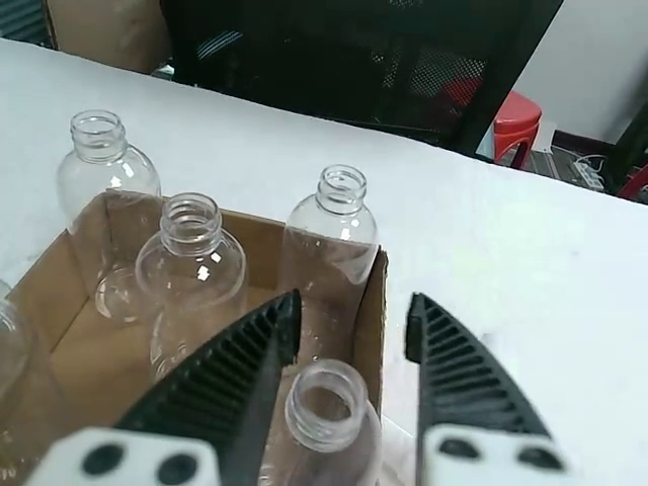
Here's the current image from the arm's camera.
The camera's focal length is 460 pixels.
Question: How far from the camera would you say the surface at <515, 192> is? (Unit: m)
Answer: The depth is 0.429 m.

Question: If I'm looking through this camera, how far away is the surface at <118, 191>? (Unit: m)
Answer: That's 0.192 m.

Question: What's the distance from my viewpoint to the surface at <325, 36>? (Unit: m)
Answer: That's 0.522 m.

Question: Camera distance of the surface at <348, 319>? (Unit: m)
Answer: Depth: 0.263 m.

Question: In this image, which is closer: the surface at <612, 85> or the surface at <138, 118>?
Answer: The closer one is the surface at <138, 118>.

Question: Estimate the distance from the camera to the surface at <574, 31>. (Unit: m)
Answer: I'd say 1.895 m.

